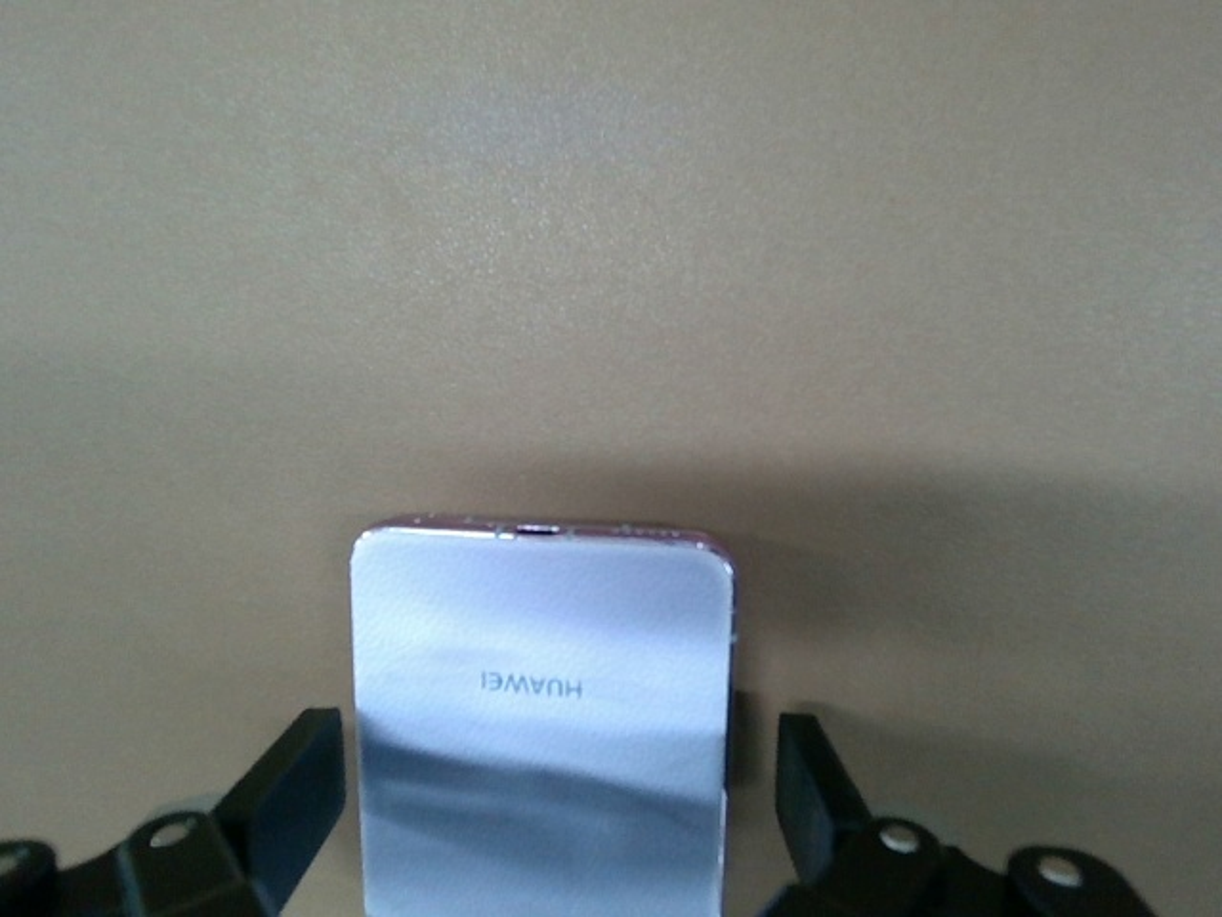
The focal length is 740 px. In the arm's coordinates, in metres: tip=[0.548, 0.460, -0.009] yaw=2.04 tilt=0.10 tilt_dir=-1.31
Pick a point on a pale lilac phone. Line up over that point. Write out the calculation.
Pale lilac phone: pixel (547, 717)
Spot straight below the gripper: (567, 730)
Offset right in the picture ~ 0.000 m
Offset up in the picture ~ 0.013 m
Picture right, in the arm's axes = (cos(yaw), sin(yaw)) = (cos(2.04), sin(2.04)) = (-0.452, 0.892)
Picture up, in the arm's axes = (-sin(yaw), cos(yaw)) = (-0.892, -0.452)
Move = offset right * picture right + offset up * picture up = 0.000 * (-0.452, 0.892) + 0.013 * (-0.892, -0.452) = (-0.012, -0.006) m
Goal = tip + move = (0.548, 0.460) + (-0.012, -0.006) = (0.536, 0.454) m
Length of the move = sqrt((-0.012)**2 + (-0.006)**2) = 0.013 m
Lined up before the move (within 0.02 m)? 0.013 < 0.02, so yes
